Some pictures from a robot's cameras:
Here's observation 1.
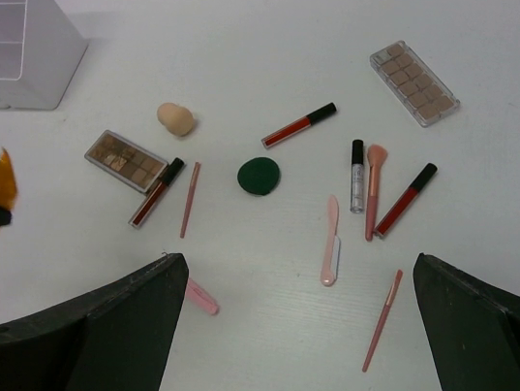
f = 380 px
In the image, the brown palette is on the left.
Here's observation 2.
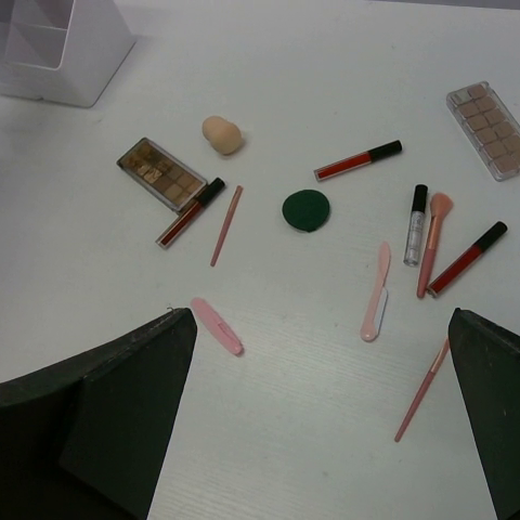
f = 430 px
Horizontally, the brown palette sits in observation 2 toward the left.
